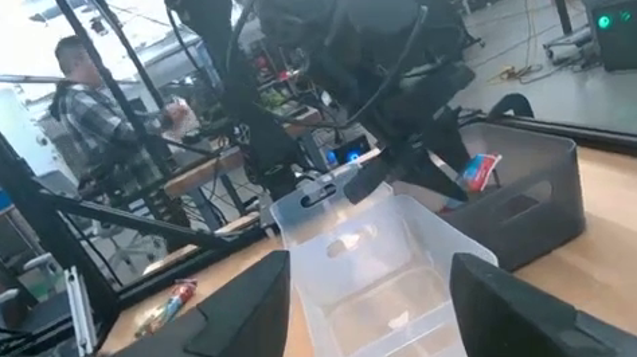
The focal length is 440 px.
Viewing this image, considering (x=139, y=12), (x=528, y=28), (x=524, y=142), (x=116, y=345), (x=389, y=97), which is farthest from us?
(x=528, y=28)

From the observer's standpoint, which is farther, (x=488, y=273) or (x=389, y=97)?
(x=389, y=97)

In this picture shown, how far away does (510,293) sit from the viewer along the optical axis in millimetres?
78

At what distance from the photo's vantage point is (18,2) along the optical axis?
3.319 m

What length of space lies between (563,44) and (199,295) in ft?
15.179

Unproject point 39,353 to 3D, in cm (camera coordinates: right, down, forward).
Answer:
(-48.3, 30.5, 75.0)

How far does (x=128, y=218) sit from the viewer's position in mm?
737

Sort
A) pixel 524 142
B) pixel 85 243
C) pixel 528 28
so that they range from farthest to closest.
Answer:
pixel 528 28 → pixel 85 243 → pixel 524 142

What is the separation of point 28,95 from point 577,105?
4.267 m

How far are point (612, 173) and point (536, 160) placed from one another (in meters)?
0.094

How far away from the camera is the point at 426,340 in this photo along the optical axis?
258mm

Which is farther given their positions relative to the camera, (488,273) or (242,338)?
(488,273)

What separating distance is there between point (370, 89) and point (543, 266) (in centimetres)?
22.5

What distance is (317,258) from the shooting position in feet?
1.467

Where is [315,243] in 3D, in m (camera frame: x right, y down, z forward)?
(-0.003, 0.067, 0.442)

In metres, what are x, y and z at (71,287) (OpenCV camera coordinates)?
(-0.401, 0.179, 0.711)

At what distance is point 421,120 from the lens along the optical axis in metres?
0.405

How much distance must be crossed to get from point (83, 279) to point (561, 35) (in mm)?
4847

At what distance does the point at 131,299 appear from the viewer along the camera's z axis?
0.759 meters

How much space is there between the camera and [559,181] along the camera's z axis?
0.363 m

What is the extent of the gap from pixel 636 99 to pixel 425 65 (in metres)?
3.484

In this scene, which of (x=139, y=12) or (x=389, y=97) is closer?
(x=389, y=97)

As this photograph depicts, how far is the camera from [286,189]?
0.755 metres
